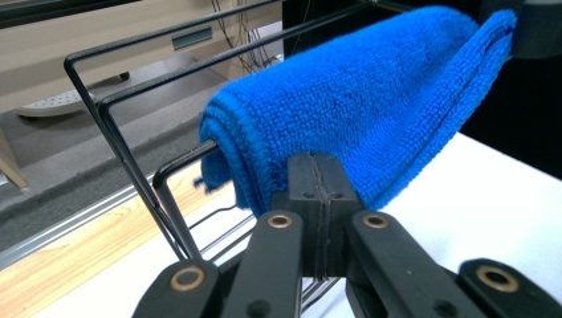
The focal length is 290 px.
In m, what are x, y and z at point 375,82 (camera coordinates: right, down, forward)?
(0.046, -0.037, 0.141)

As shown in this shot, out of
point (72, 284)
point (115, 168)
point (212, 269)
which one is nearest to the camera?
point (212, 269)

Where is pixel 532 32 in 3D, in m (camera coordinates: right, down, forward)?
(0.110, -0.056, 0.125)

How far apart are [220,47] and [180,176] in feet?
4.66

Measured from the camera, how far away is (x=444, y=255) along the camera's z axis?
1.150ft

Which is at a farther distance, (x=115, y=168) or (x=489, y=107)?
(x=115, y=168)

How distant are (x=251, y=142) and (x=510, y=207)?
17.52 inches

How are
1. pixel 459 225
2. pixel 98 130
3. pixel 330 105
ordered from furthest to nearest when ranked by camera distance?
1. pixel 98 130
2. pixel 459 225
3. pixel 330 105

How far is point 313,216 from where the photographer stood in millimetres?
79

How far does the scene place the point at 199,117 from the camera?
1542 mm

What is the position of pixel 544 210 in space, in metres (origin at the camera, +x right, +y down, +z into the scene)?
(0.368, 0.071, 0.400)

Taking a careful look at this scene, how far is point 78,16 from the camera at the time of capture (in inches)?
40.75

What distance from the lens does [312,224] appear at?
80mm

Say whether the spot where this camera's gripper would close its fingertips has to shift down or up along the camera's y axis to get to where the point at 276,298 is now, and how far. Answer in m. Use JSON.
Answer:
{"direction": "down", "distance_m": 0.017}

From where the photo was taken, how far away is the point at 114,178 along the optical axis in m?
1.24

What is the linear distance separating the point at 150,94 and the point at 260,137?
1782 millimetres

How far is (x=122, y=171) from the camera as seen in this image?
126.3 centimetres

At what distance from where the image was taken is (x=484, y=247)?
359mm

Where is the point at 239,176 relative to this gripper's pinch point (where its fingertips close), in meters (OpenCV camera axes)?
(-0.028, 0.000, 0.010)

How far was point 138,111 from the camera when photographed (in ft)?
5.16

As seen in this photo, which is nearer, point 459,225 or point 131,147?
point 459,225

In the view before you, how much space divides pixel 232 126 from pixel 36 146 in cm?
170.2

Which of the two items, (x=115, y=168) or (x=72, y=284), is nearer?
(x=72, y=284)

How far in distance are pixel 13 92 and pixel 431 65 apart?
1.37 m

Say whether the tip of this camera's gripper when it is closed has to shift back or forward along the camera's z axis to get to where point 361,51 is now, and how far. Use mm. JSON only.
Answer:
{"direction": "forward", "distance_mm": 29}

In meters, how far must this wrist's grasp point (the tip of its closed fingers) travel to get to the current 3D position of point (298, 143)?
0.02

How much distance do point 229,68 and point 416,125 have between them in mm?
1734
